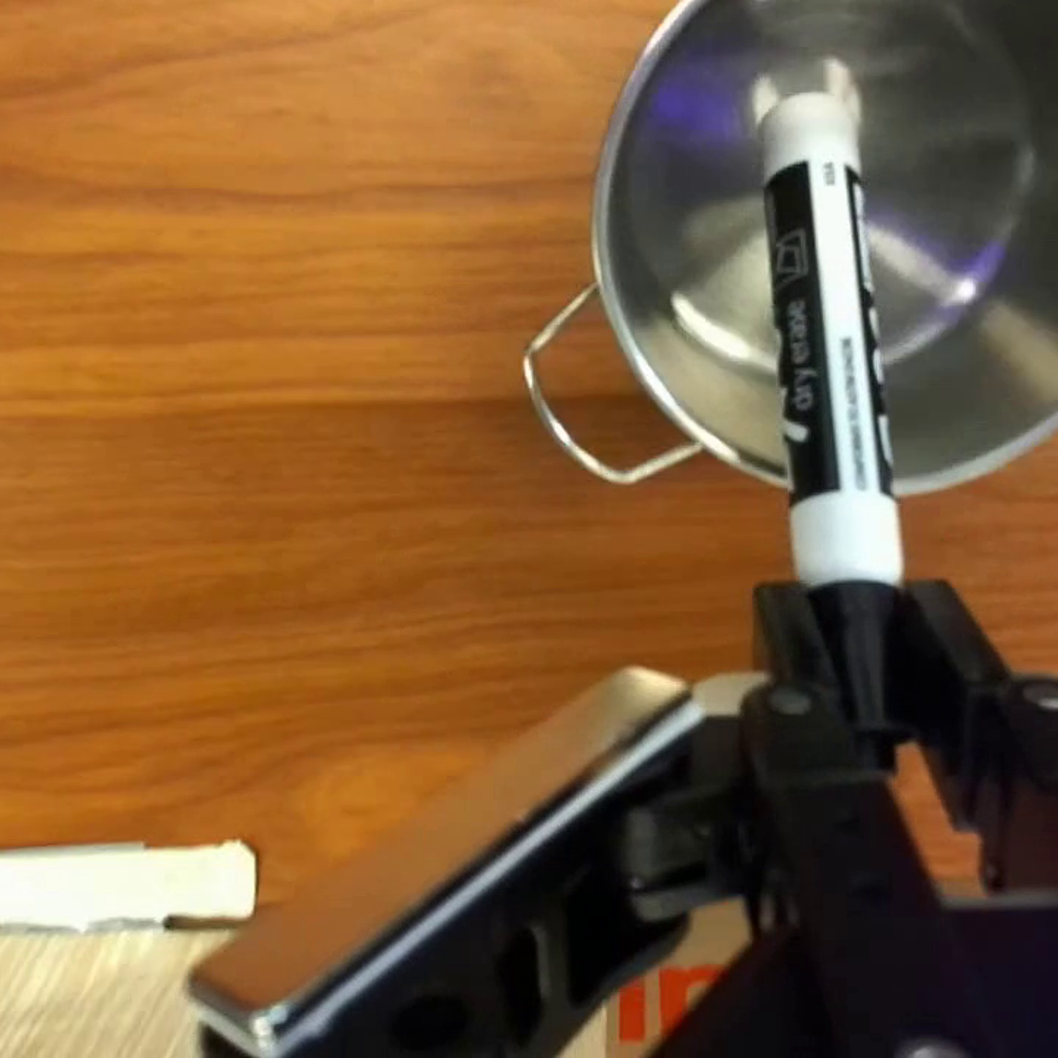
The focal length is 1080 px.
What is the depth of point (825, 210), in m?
0.180
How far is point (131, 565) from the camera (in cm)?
26.8
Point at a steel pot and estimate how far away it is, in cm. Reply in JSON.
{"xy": [1030, 134], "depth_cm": 21.2}
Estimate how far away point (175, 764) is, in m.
0.291
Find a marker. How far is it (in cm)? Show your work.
Pixel: (848, 538)
Edges: (782, 418), (883, 408)
Size in pixels = √((883 − 782)² + (418 − 408)²) = 101 px
Actual size ≈ 1.6 cm
Distance from the camera = focal length × actual size ÷ size in pixels = 1080 × 1.6 ÷ 101 = 17.1 cm
